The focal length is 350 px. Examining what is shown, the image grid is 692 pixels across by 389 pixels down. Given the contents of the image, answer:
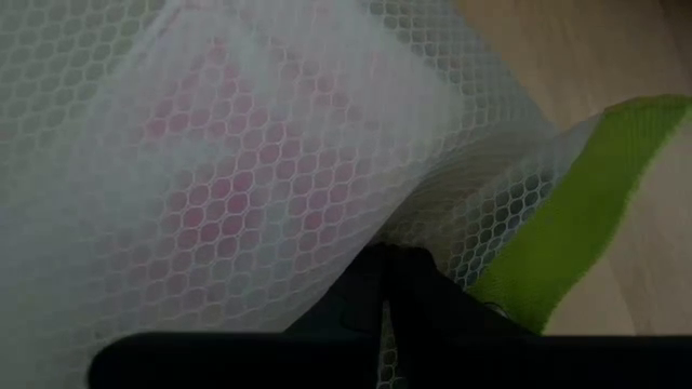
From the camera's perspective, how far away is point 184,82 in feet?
0.34

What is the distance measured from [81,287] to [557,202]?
13.7 cm

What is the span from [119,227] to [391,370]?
3.38 inches

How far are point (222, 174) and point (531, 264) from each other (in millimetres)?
91

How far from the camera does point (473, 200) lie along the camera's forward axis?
11.0 cm

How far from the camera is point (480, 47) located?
10.8cm

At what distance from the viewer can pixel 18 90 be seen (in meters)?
0.10

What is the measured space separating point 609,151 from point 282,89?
9.3cm

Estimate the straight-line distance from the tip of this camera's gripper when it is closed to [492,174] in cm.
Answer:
4.3

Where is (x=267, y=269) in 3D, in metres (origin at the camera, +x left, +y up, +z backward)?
(0.023, -0.021, -0.103)

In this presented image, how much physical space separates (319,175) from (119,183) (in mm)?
57

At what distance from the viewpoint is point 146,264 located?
101 mm

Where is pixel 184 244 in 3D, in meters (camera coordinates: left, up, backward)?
(0.047, -0.014, -0.101)

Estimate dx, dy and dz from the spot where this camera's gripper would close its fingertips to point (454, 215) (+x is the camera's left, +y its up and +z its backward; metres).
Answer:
(-0.023, 0.012, -0.001)

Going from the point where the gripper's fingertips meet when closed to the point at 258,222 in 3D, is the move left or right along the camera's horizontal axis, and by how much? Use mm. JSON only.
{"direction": "left", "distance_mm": 36}

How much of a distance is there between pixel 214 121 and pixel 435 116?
0.07 metres

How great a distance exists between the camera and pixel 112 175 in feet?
0.33

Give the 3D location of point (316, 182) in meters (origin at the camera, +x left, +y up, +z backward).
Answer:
(0.009, 0.004, -0.103)

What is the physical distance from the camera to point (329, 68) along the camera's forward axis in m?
0.11

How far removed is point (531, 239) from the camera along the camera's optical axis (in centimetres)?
10.0

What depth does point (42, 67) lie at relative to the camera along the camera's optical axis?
0.322 ft
